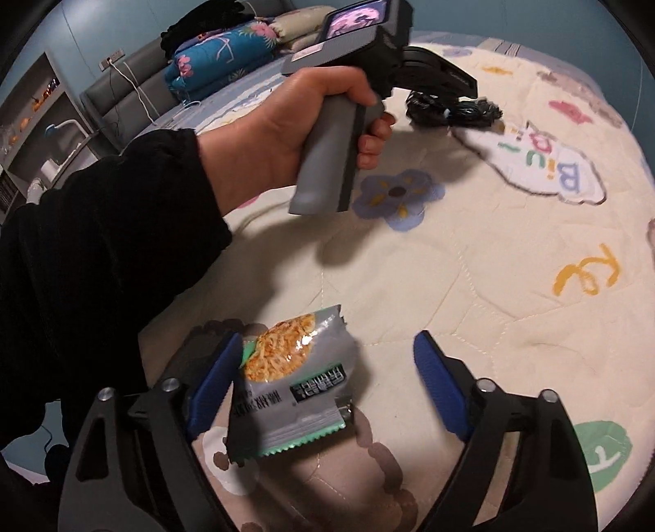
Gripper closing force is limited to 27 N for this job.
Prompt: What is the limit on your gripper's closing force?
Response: Your closing force is limited to 27 N.

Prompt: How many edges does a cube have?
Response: Twelve edges

Prompt: How much more depth does the quilt at x=470, y=266 have than the spot at pixel x=426, y=400 (metres)?
Response: 0.036 meters

Prompt: How far into the scene is the grey snack wrapper at x=294, y=380, counting from the camera (metres)?
Response: 0.091 meters

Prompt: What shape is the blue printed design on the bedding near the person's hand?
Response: A flower with rounded petals

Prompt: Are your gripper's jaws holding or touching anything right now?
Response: No, your jaws are open and not gripping anything, though a small snack packet lies between them.

Prompt: depth of the spot at pixel x=260, y=464
Report lengths in metres.
Response: 0.103 meters

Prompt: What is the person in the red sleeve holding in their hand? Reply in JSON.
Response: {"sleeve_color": "black, not red", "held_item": "a grey handheld device with a small screen"}

